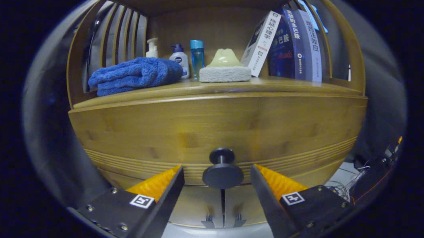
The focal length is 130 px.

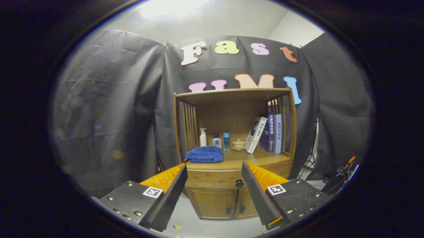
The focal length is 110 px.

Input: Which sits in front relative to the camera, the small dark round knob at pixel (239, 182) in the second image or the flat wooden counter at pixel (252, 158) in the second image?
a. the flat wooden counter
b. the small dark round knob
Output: b
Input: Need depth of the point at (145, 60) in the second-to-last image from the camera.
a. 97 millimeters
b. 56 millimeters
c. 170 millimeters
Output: c
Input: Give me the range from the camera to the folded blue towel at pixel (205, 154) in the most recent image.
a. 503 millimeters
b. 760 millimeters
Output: a
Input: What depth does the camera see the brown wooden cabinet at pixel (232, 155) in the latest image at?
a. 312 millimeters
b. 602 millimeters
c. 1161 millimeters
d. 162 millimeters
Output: b
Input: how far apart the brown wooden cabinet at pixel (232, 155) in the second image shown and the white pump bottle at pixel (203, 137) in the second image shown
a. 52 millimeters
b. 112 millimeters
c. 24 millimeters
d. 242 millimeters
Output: d
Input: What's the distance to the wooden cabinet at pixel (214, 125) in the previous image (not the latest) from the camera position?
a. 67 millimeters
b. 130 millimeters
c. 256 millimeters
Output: b
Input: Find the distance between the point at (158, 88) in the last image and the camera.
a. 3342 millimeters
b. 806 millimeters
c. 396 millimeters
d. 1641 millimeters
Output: b
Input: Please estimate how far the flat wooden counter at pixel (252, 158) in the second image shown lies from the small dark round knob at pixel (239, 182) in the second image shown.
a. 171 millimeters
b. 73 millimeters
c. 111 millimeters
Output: a
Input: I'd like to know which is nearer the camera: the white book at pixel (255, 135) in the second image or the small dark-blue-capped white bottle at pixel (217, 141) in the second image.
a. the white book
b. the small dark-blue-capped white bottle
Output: a
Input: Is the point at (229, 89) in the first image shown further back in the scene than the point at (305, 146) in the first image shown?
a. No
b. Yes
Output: a
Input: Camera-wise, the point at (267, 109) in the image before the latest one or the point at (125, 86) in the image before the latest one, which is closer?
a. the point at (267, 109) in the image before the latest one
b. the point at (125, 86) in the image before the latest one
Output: a
